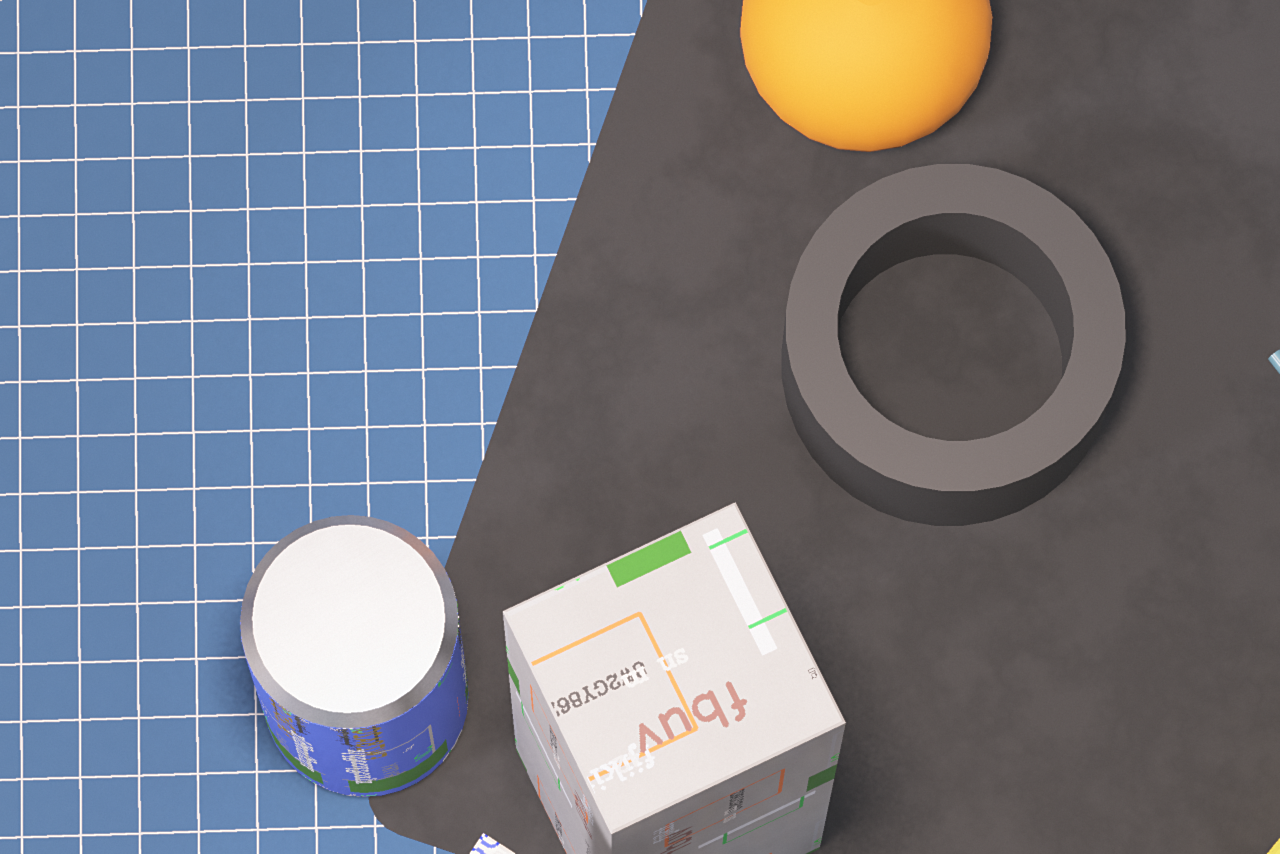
Operator: Depth estimate for pixel <259, 603>, please.
Robot: 1.6 metres
Operator: Depth estimate for the can at <356, 654>, please.
Robot: 1.6 metres
Operator: Depth estimate for the box at <674, 702>, please.
Robot: 1.5 metres
Operator: Depth estimate for pixel <1229, 525>, please.
Robot: 1.8 metres
